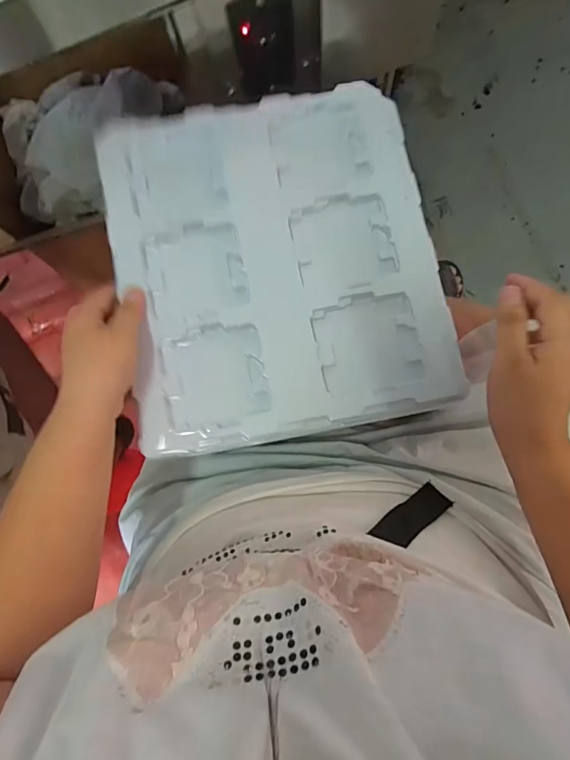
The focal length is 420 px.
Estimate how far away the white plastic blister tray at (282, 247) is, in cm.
38.1
